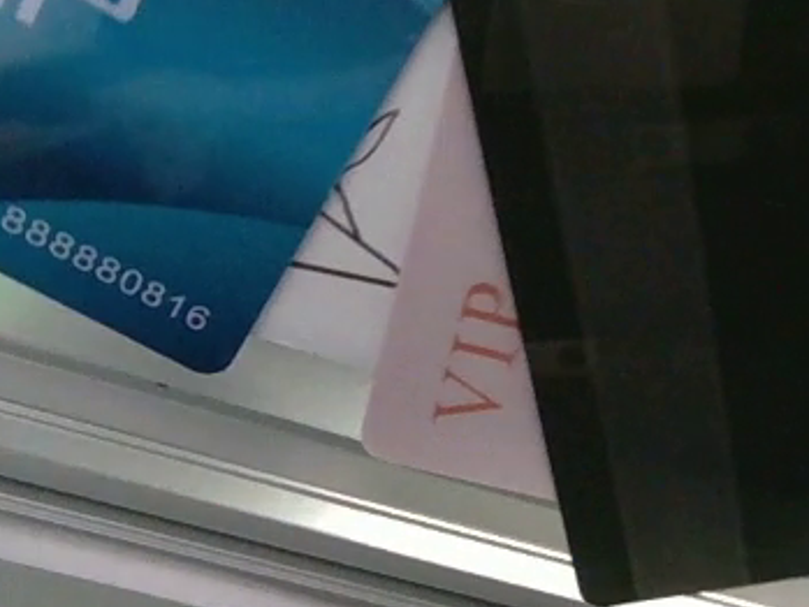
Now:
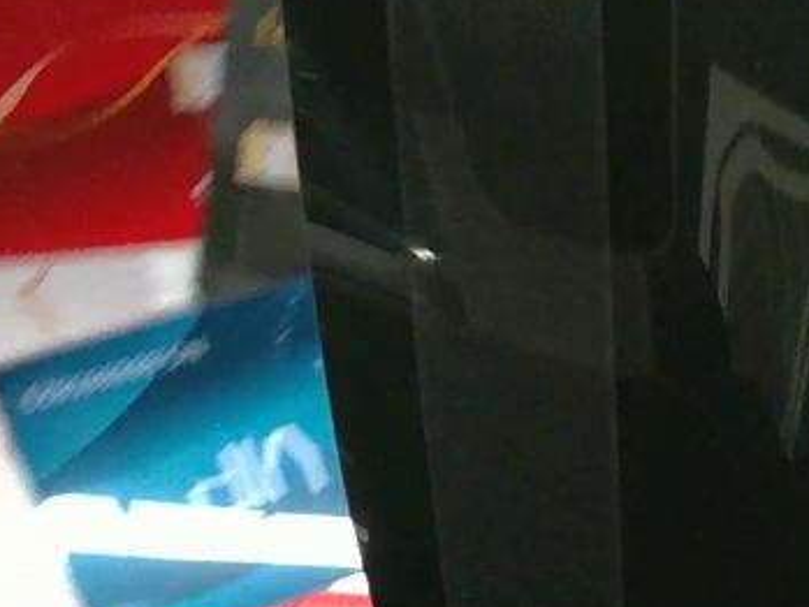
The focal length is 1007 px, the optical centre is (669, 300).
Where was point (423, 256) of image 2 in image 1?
moved
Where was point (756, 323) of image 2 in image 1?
moved
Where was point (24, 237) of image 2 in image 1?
out of view
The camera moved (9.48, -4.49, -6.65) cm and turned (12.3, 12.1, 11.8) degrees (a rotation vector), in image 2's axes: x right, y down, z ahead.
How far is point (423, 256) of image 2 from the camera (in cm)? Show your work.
In image 1: it moved, so can't triangulate
Depth by eye ≈ 6.2 cm
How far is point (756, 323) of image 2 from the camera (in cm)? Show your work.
In image 1: it moved, so can't triangulate
Depth by eye ≈ 6.7 cm
